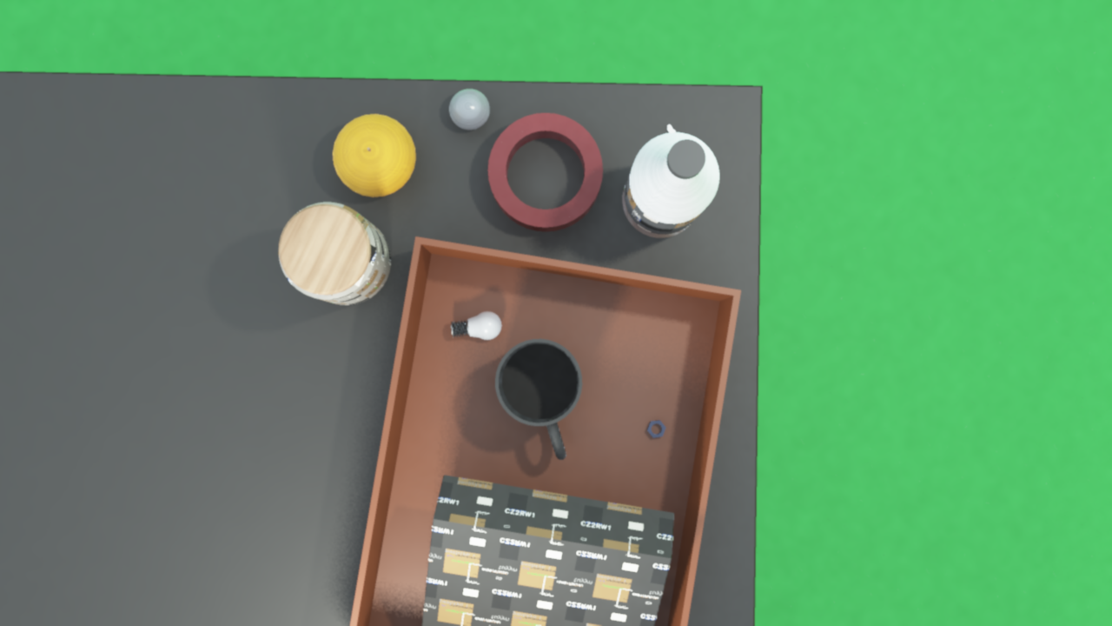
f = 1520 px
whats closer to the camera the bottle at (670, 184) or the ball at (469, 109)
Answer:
That would be the bottle.
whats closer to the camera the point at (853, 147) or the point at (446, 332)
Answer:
That would be the point at (446, 332).
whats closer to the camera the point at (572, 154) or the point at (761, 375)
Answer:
That would be the point at (572, 154).
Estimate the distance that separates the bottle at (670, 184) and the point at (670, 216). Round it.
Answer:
I get 5 centimeters.
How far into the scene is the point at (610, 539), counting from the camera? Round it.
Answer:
About 135 centimeters.
